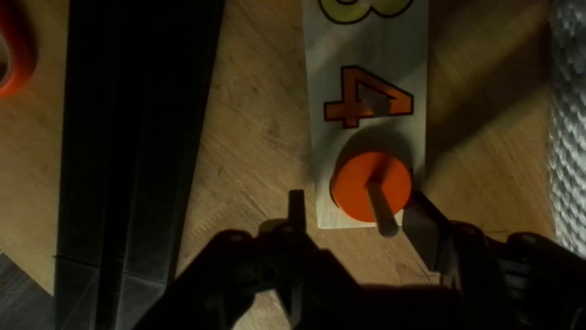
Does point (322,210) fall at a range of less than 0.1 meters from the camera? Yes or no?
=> no
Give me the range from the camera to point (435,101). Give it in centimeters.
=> 16.2 centimeters
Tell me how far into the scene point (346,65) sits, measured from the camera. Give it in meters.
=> 0.156 meters
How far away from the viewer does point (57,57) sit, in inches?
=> 6.7 inches
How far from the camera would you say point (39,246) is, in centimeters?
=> 20.7 centimeters
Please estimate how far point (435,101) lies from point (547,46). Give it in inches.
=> 2.1 inches
